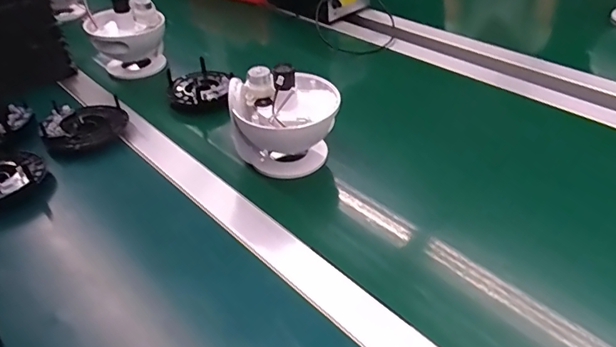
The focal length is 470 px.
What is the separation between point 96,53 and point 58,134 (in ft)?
1.183

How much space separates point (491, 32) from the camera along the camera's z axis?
68.24 inches

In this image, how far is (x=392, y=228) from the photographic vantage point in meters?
0.459

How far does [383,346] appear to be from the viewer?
0.652 m

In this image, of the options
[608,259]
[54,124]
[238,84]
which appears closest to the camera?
[238,84]

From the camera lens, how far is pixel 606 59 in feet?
2.915

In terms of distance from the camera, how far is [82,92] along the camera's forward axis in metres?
0.799

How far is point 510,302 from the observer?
0.383 metres

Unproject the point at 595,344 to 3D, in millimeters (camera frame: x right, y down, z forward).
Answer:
(215, 128, 353)

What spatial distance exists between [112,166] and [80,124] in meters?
0.075

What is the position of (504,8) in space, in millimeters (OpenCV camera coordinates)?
(686, -576, 1644)

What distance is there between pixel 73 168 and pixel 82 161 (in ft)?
0.043

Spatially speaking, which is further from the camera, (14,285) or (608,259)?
(608,259)

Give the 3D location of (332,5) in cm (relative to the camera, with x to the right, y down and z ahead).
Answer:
(4.3, -30.0, 83.9)

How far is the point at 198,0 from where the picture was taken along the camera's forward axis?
1.051 meters

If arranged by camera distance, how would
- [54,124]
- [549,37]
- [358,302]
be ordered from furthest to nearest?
[549,37] → [358,302] → [54,124]

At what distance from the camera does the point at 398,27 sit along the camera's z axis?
32.17 inches

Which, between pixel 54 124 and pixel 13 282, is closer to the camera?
pixel 13 282

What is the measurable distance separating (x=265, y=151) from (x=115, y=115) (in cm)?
20.9

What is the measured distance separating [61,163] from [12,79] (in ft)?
0.806

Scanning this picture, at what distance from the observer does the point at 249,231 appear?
0.578 metres

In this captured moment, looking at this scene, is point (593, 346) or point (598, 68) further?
point (598, 68)

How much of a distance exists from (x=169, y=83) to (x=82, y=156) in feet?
0.564
